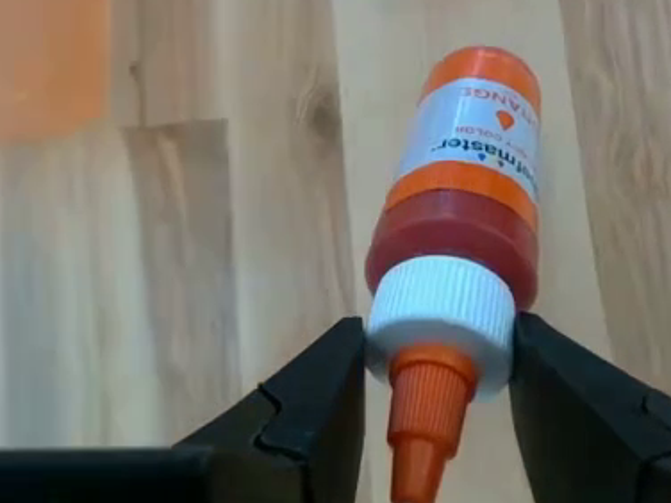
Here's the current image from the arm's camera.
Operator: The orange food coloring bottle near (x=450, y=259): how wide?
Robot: Somewhere near 3.1 centimetres.
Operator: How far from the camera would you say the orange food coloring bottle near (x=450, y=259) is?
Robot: Somewhere near 10.1 centimetres.
